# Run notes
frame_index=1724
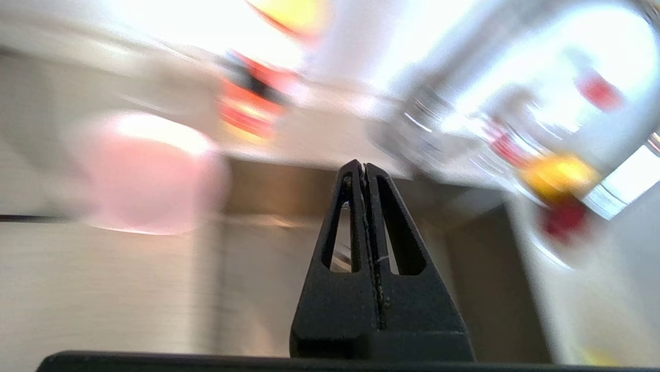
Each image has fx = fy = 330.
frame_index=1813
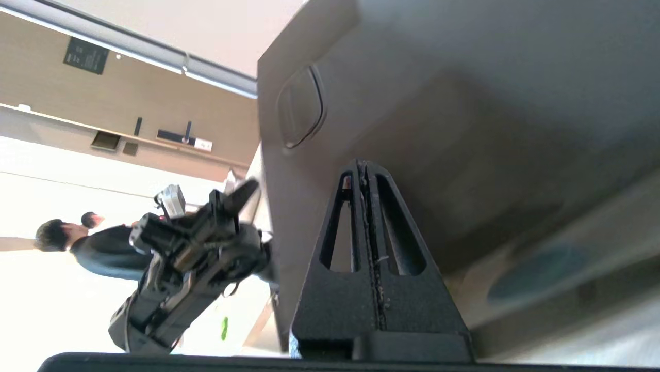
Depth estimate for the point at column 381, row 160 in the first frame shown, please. 57.3 cm.
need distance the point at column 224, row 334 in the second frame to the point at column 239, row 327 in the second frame I'd say 9.4 cm.
